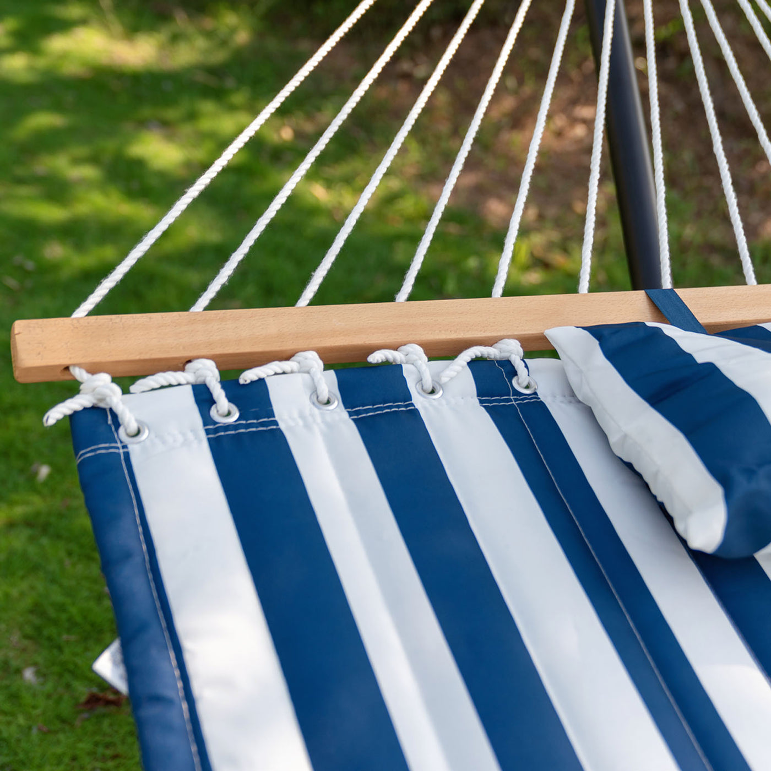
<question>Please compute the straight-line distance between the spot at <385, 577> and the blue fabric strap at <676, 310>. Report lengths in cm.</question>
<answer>approximately 45.5 centimetres</answer>
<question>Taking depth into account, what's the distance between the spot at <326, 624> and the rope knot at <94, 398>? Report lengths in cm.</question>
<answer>approximately 27.7 centimetres</answer>
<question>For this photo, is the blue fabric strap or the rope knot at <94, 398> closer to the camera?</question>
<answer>the rope knot</answer>
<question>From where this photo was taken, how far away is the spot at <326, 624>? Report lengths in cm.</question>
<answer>approximately 86.3 centimetres</answer>
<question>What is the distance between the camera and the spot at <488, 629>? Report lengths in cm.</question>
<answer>approximately 89.5 centimetres</answer>
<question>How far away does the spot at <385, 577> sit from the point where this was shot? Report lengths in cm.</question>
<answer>approximately 90.5 centimetres</answer>
